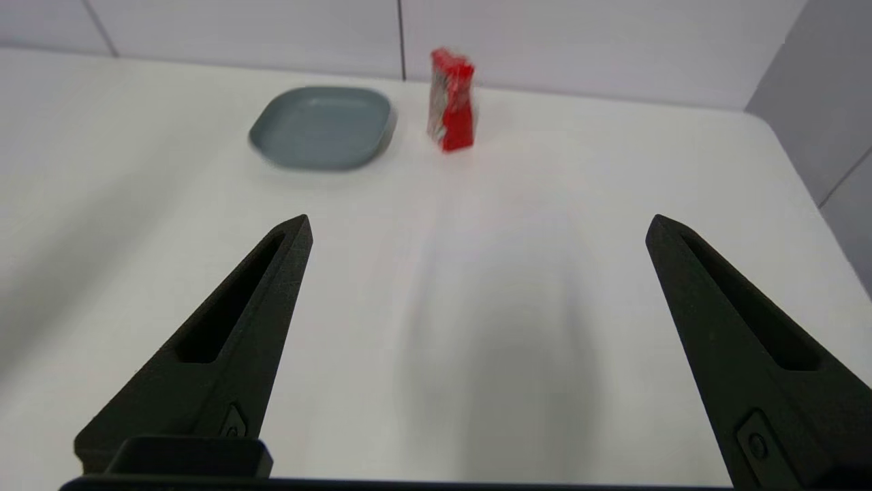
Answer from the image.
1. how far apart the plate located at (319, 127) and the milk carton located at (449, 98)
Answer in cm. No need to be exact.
16 centimeters
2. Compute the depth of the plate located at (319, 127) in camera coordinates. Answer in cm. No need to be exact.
48 centimeters
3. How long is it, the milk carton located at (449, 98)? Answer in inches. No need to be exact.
4 inches
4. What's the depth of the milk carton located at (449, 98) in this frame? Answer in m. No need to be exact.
0.40 meters
